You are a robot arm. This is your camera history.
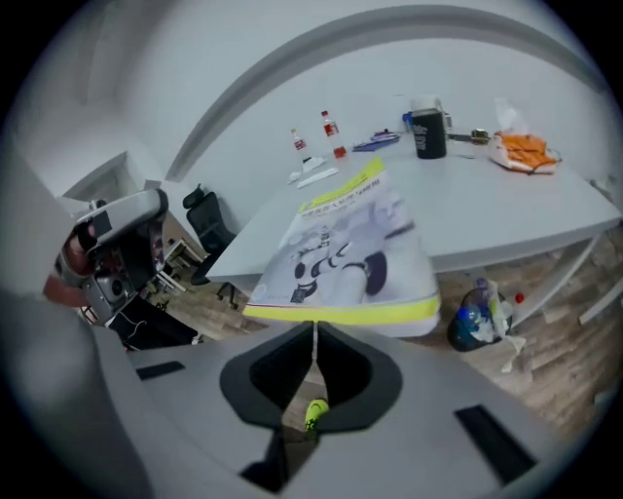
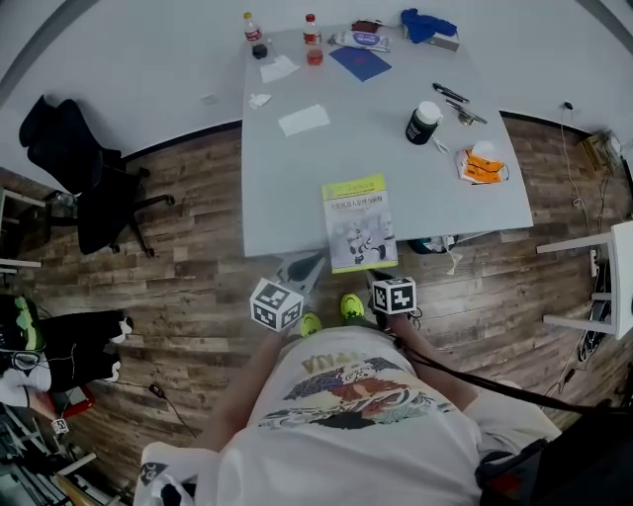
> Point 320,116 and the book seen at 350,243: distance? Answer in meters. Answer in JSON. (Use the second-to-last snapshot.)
{"result_m": 1.052}
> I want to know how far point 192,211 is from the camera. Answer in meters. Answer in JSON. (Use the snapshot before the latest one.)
{"result_m": 1.394}
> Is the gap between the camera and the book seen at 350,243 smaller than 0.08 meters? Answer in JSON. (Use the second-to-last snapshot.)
{"result": false}
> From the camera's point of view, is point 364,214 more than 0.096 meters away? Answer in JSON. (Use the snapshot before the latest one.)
{"result": true}
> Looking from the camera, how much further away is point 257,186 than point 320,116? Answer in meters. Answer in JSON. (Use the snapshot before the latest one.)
{"result_m": 0.502}
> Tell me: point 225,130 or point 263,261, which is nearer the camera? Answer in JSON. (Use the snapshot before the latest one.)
{"result": "point 263,261"}
